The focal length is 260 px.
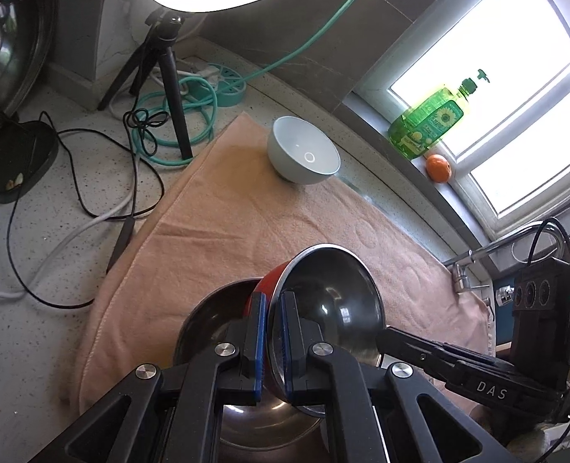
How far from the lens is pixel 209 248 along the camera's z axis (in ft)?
0.87

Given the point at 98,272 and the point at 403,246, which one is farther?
the point at 403,246

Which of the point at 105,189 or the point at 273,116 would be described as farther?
the point at 273,116

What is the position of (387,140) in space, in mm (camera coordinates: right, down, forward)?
(232, -205, 519)

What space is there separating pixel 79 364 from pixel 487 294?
3.365 ft

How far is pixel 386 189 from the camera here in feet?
1.91

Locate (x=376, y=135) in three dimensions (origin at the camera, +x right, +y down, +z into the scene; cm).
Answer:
(20.7, -21.4, 51.9)

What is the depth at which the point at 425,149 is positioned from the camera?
49.7cm

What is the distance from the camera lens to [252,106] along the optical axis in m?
0.47

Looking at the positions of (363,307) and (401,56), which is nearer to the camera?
(363,307)

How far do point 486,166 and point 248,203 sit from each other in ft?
2.55

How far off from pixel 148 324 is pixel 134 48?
0.41m

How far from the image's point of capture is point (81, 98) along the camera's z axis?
0.26 meters

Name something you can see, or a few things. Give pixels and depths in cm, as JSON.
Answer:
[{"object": "red-outside steel bowl", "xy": [328, 302], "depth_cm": 17.9}, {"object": "larger steel bowl", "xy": [211, 331], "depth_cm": 17.5}]

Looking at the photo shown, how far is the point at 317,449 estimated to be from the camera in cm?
21.8

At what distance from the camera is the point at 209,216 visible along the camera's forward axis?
0.28 m

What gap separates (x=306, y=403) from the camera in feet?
0.22

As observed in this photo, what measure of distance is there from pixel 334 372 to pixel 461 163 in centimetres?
76.3
